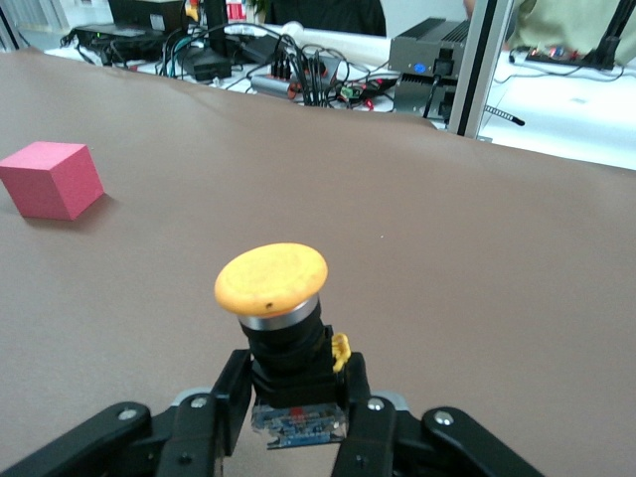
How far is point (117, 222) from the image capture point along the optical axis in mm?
395

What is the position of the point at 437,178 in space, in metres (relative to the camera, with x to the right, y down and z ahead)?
(0.143, -0.079, 0.471)

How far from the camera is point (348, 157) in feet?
1.693

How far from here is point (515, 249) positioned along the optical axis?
1.199 ft

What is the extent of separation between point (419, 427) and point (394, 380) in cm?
15.0

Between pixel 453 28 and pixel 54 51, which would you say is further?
pixel 54 51

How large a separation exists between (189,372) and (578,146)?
24.28 inches

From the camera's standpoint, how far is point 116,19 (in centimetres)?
108.0

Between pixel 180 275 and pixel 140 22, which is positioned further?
pixel 140 22

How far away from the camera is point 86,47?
0.993 m

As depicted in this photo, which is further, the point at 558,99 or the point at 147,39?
the point at 147,39

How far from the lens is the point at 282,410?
14.4 cm

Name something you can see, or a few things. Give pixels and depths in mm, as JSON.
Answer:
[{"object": "orange cap", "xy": [270, 279], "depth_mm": 126}]

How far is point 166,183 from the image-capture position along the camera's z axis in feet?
1.509

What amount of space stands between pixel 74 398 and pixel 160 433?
0.180 meters

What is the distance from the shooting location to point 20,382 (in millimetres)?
252

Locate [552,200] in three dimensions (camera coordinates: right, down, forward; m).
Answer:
(0.264, -0.049, 0.437)

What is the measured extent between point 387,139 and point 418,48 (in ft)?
0.581
